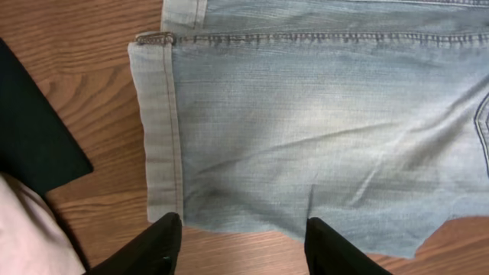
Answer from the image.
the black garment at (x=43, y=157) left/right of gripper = left
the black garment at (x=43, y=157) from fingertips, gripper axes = 19.6 cm to the left, 5.0 cm down and 13.5 cm forward
